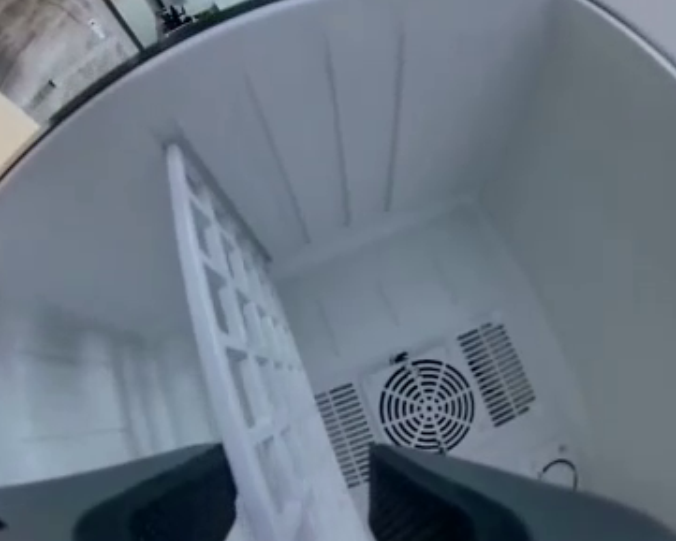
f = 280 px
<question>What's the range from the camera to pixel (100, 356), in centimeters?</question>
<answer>Depth: 18.2cm.</answer>
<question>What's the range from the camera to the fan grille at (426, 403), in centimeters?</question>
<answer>Depth: 21.4cm.</answer>
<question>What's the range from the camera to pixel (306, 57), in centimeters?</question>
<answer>Depth: 11.7cm.</answer>
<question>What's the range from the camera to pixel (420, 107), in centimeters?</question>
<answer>Depth: 16.7cm.</answer>
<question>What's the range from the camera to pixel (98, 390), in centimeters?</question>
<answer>Depth: 16.5cm.</answer>
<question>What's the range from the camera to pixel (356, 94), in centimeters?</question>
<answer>Depth: 14.4cm.</answer>
